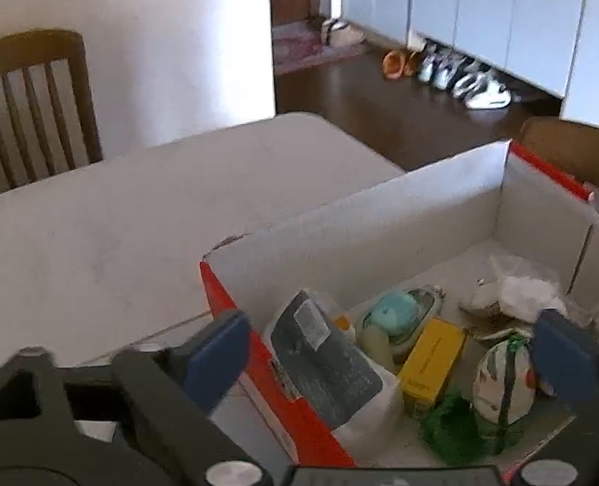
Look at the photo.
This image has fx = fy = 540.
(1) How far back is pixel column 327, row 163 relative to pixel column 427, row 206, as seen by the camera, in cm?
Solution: 19.0
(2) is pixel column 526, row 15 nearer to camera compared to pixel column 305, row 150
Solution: No.
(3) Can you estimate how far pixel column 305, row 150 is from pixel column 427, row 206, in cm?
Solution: 24.7
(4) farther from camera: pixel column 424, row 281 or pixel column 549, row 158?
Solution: pixel column 549, row 158
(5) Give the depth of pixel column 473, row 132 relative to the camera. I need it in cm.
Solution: 216.5
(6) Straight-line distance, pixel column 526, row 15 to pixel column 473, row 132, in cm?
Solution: 55.9
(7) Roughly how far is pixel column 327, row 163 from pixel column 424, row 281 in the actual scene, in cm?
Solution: 21.3
